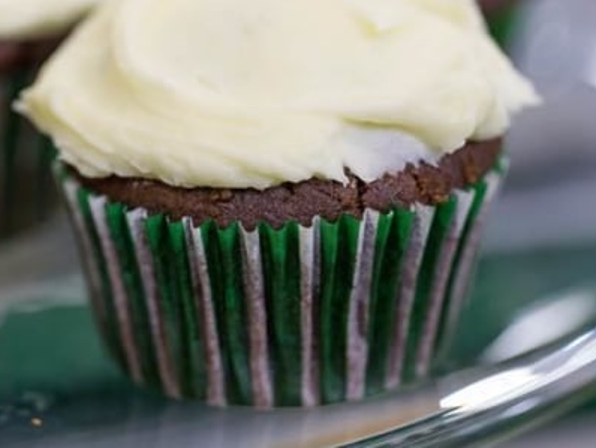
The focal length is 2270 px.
The distance from the camera to the cupcake liner seen at [276, 297] is 36.0 centimetres.
Going straight from the cupcake liner seen at [276, 297] to the chocolate cake base seen at [307, 192] covers 2.2 centimetres.
Measured point to point, the surface at [325, 351] and the surface at [313, 360] are 0.3 centimetres apart.
The chocolate cake base seen at [307, 192] appears at a camera distance of 34.7 centimetres.
By my estimate, the surface at [414, 129] is 35.1 centimetres from the camera.
The surface at [451, 246] has a depth from the camera of 37.3 centimetres.
The distance between the lens and the surface at [325, 351] is 37.0 centimetres.
